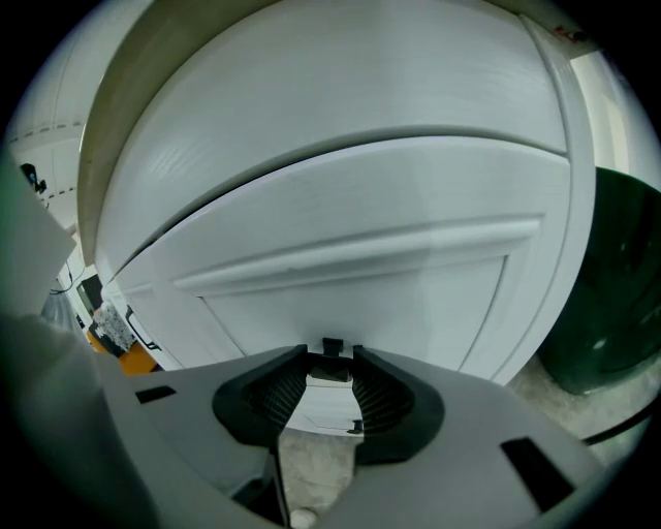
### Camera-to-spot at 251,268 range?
74 mm

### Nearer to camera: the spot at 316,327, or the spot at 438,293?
the spot at 438,293

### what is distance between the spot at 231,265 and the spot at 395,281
85 mm

